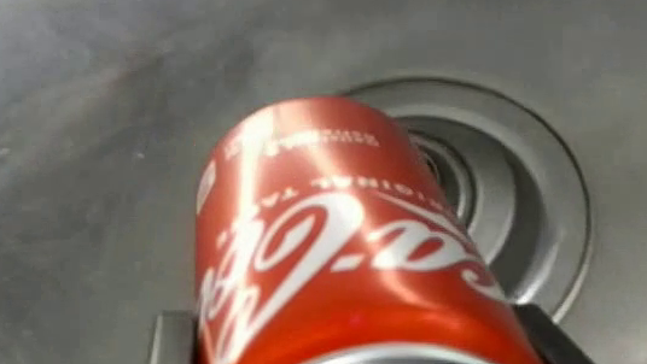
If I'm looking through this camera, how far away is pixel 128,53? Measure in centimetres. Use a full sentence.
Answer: From the lens, pixel 128,53 is about 24.9 centimetres away.
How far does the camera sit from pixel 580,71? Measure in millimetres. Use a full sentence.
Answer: In camera coordinates, pixel 580,71 has a depth of 274 millimetres.
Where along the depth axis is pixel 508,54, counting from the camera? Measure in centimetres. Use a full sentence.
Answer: Pixel 508,54 appears at a camera distance of 27.0 centimetres.
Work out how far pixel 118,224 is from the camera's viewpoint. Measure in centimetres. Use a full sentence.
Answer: Pixel 118,224 sits 27.2 centimetres from the camera.
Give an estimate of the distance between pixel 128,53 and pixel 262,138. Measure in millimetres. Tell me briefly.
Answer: Straight-line distance, pixel 128,53 to pixel 262,138: 79 millimetres.
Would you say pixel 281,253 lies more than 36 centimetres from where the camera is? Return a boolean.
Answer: false
